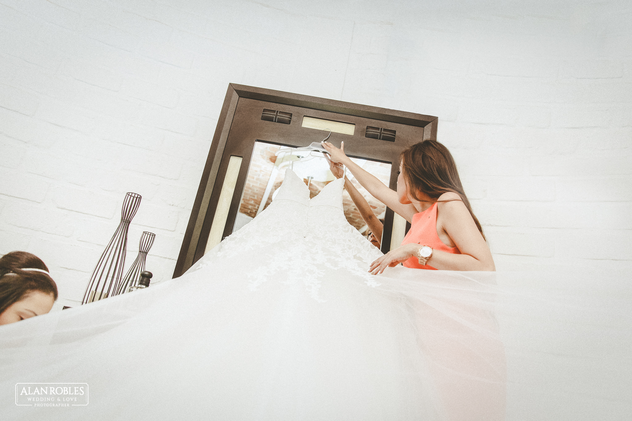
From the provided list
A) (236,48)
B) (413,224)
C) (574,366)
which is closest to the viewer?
(574,366)

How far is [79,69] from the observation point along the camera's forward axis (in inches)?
64.4

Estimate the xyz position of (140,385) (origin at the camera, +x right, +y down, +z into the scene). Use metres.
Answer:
(-0.26, 0.26, 0.53)

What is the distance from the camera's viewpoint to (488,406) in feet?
1.91

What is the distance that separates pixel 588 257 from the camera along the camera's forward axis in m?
1.40

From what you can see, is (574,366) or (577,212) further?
(577,212)

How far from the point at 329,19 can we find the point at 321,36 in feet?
0.39

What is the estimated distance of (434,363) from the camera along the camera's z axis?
642mm

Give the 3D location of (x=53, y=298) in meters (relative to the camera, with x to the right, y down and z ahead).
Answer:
(-0.91, 0.30, 1.23)

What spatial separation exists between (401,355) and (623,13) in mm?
2102

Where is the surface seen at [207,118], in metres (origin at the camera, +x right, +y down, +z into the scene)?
(-0.50, -0.43, 1.66)

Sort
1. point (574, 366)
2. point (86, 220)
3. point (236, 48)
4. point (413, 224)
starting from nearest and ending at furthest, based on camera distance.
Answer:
point (574, 366) → point (413, 224) → point (86, 220) → point (236, 48)

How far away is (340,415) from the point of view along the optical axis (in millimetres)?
528

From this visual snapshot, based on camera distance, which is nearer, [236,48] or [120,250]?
[120,250]

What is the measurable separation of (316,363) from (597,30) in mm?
2125

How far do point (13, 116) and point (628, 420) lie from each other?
6.97 feet

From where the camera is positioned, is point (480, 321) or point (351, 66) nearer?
point (480, 321)

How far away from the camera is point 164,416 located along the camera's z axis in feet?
1.64

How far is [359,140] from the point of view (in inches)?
63.2

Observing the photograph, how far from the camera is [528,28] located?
72.4 inches

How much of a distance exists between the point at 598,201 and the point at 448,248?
3.02ft

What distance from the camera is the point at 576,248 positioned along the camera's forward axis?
1423 millimetres

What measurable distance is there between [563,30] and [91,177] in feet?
7.66
